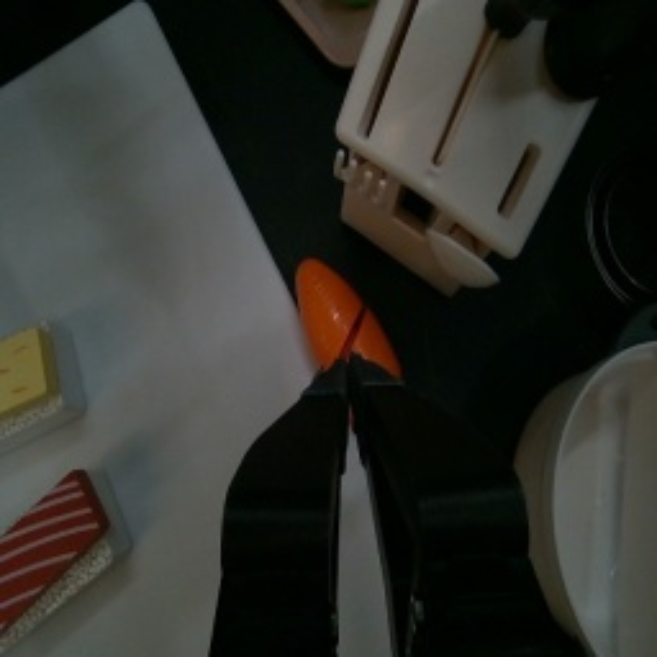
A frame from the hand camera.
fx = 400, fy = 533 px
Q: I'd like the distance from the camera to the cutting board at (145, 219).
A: 237 millimeters.
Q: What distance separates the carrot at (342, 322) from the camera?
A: 201 millimeters.
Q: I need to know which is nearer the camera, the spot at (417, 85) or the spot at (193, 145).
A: The spot at (417, 85).
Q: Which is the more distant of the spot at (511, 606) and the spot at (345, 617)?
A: The spot at (345, 617).
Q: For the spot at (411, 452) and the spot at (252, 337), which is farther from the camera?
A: The spot at (252, 337).
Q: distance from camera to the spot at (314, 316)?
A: 205 millimeters.
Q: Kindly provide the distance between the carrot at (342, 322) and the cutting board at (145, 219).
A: 129 millimeters.
